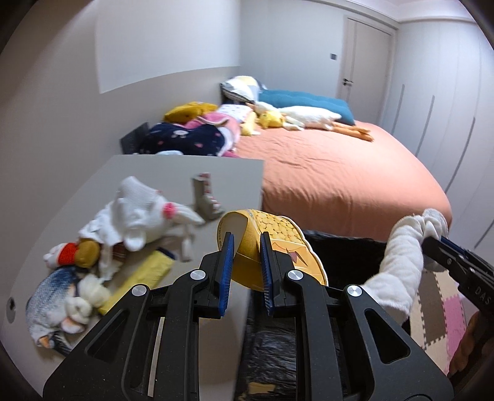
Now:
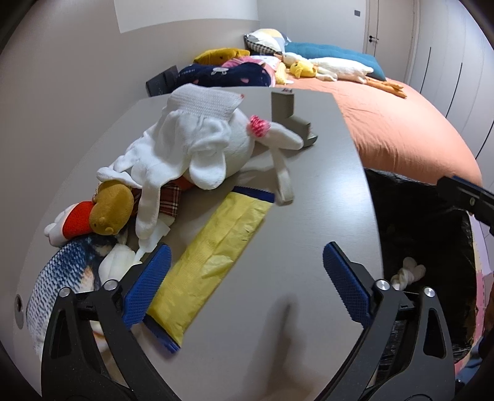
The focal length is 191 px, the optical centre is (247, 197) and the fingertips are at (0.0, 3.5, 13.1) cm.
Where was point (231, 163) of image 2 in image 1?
[150, 235]
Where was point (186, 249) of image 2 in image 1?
[125, 281]
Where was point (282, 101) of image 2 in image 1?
[197, 185]
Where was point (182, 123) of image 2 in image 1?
[124, 209]
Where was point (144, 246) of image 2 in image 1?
[104, 276]
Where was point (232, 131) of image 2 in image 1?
[151, 216]
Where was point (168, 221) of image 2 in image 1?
[118, 264]
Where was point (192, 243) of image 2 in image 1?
[128, 278]
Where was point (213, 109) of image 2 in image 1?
[140, 201]
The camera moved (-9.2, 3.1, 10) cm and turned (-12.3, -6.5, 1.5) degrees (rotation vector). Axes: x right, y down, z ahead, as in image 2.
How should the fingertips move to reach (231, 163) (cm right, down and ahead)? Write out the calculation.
Same point in image 1: (150, 235)
Lens distortion: too large to triangulate
Depth by eye: about 16.0 cm
Right of the camera = (x - centre x) * depth / focal length = (231 - 247) * 16.0 / 191 = -1.3 cm
Down from the camera = (y - centre y) * depth / focal length = (163 - 197) * 16.0 / 191 = -2.8 cm
From the fingertips = (right, down, depth) - fingertips = (-1.3, -2.8, 16.0) - (0.0, 3.5, 13.1) = (-1.3, -6.3, 2.9) cm
Is that point where the fingertips would close? no
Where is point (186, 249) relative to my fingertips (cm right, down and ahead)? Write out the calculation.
Same point in image 1: (125, 281)
Lens distortion: too large to triangulate
Depth by eye: about 14.2 cm
Right of the camera: about -4.9 cm
Down from the camera: about 4.1 cm
From the fingertips = (right, down, depth) - fingertips = (-4.9, 4.1, 14.2) - (0.0, 3.5, 13.1) = (-4.9, 0.6, 1.1) cm
Is that point where the fingertips would close? maybe
